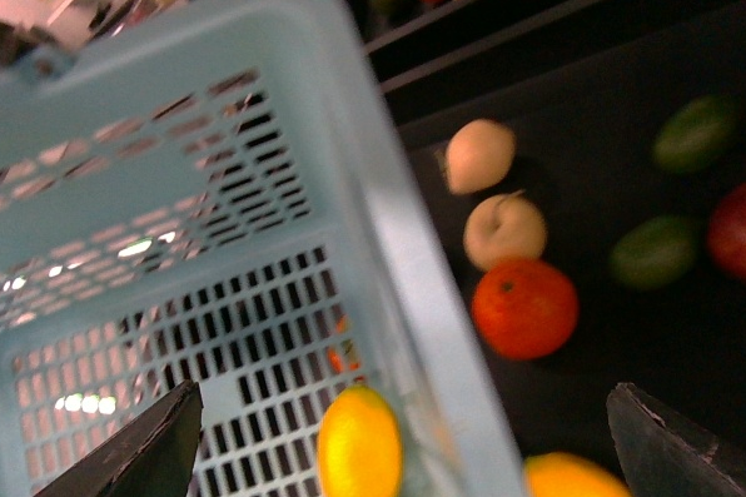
After mirroring the image left-to-right, on which side of the gripper, left or right, would the orange @ [522, 308] sit?
Options: left | right
-> left
Which direction would be a mistaken instruction for sliding from the lemon @ [361, 452] over to the orange @ [522, 308] in this image, right or left?
Options: right | left
-> left
Making a collage where they overlap and the real depth order is kept, which of the lemon @ [361, 452] or the orange @ [522, 308] goes in front?
Options: the lemon | the orange
-> the lemon
Suppose a sound pulse were emitted from the camera. Which would it hit later, the orange @ [522, 308] or the lemon @ [361, 452]?
Options: the lemon | the orange
-> the orange
